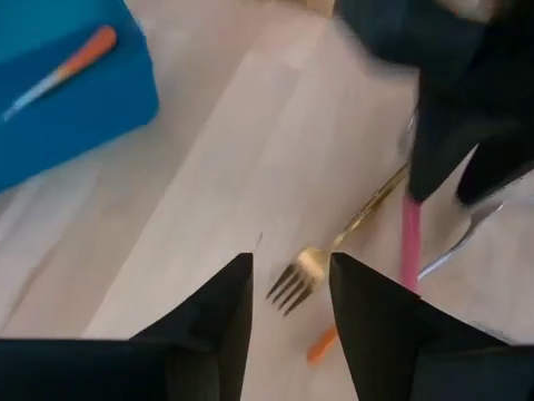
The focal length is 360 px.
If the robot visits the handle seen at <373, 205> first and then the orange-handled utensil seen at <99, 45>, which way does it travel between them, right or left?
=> left
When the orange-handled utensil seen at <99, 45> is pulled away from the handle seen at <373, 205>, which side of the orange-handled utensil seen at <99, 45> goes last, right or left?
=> right
